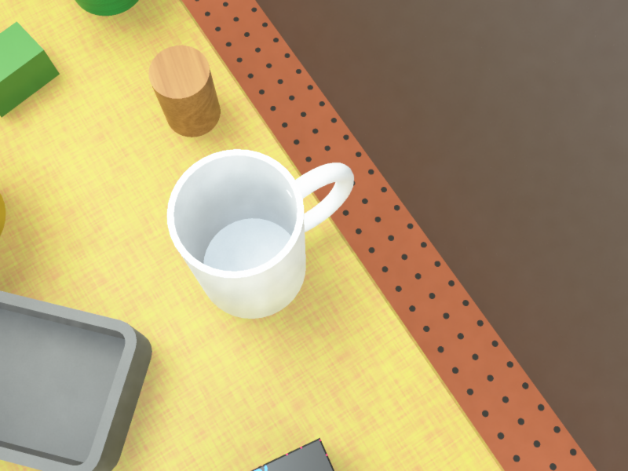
Q: From the camera's point of view, is pixel (97, 462) or pixel (315, 224) farther away?
A: pixel (315, 224)
Q: Compute the norm of the vector from pixel (349, 190) to pixel (152, 64). (Unit: inches)
A: approx. 5.5 in
Q: Could you work out the distance between the cylinder seen at (185, 90) and the mug seen at (250, 227)? (Unit: inches)
A: approx. 3.5 in
Q: So how far away from us is the cylinder seen at (185, 90) in this picture? (Unit: inches)
A: approx. 15.8 in
